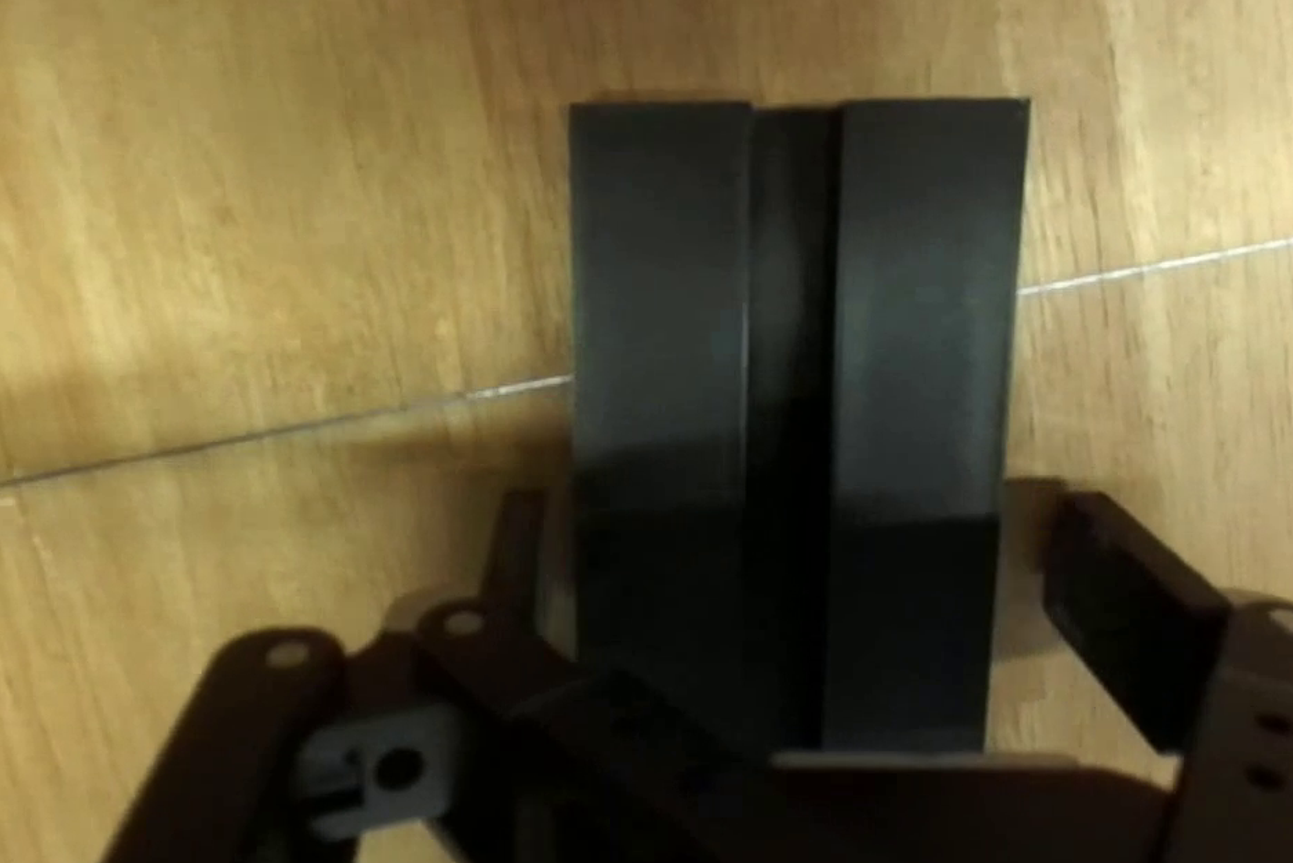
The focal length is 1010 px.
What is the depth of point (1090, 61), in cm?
15.0
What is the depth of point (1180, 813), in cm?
8.0
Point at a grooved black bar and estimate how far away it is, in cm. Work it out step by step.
Position in the image: (932, 149)
Edges: (834, 421), (1005, 428)
Size in the image = √((1005 − 834)² + (428 − 421)²) = 171 px
Real size ≈ 2.4 cm
Distance = focal length × real size / size in the image = 1010 × 2.4 / 171 = 14.2 cm
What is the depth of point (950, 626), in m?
0.15
